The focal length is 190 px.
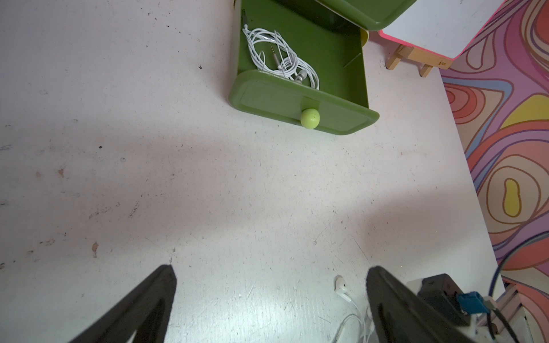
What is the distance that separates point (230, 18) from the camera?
26.1 cm

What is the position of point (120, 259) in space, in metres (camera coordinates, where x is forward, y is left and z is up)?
(0.156, 0.127, -0.070)

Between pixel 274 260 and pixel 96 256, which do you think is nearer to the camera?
pixel 96 256

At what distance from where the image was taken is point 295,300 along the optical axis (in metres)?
0.217

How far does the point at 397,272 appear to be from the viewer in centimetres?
30.5

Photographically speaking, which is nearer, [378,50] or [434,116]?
[378,50]

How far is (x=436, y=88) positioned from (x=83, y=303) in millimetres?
783

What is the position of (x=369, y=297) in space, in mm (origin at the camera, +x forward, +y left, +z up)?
(96, -47, -61)

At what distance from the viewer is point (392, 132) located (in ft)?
1.275

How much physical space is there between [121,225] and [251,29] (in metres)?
0.264

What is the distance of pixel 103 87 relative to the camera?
17.6cm

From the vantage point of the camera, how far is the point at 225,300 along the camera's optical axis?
0.606 ft

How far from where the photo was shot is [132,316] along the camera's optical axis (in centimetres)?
6.6

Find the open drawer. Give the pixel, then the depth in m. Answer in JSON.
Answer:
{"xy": [267, 98], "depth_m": 0.208}

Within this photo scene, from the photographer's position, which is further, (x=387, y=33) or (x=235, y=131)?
(x=387, y=33)

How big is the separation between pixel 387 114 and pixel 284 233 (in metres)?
0.327

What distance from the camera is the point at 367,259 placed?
0.928 feet

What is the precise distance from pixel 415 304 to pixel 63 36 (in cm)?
30.4
